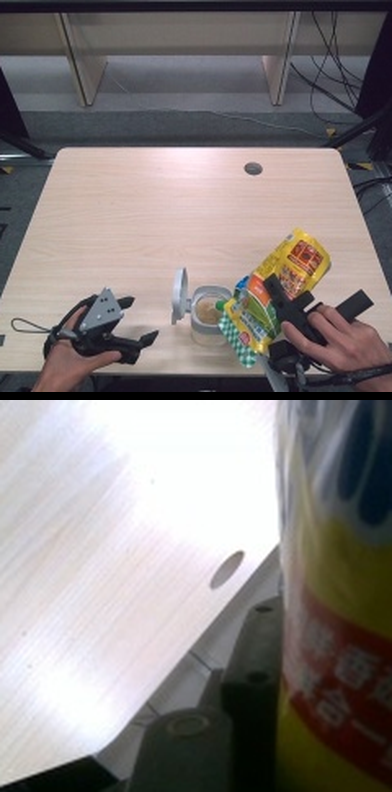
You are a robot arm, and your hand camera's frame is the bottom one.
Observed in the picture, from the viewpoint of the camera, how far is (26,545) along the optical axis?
0.299 meters

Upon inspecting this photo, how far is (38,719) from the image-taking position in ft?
1.566

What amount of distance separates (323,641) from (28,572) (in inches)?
10.82

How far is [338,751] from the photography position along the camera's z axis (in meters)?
0.062

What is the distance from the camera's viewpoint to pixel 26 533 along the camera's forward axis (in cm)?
29.1

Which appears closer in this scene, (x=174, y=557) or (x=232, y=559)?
(x=174, y=557)

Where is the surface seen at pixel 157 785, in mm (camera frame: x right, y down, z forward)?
(-4, 23, 69)

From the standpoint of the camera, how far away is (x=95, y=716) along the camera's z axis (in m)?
0.592

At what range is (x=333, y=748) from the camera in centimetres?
6.2

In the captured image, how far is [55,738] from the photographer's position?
54.6cm

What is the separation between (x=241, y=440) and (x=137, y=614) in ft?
0.576

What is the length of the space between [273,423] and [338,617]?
380 millimetres

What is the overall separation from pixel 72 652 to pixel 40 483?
18.6 cm

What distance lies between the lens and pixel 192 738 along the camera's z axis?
7.7 centimetres

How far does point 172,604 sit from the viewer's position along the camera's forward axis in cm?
52.9

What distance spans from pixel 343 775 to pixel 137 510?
31.0cm

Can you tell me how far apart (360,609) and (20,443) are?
0.218 m

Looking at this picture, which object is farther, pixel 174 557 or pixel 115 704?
pixel 115 704

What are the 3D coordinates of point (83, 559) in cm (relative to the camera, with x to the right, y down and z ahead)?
(-6.5, -2.2, 35.2)

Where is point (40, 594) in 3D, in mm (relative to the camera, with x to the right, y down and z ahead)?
(-86, -1, 343)
